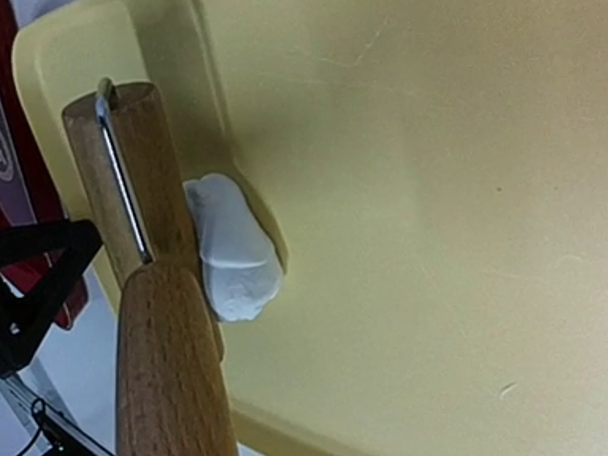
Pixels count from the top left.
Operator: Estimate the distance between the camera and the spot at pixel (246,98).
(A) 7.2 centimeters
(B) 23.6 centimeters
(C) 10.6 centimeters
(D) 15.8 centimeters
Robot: D
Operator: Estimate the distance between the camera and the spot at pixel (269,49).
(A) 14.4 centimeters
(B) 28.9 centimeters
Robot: A
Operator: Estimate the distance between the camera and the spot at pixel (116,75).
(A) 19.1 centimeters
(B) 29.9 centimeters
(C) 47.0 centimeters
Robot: A
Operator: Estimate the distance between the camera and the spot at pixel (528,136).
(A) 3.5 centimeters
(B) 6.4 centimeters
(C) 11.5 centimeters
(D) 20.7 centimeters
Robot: C
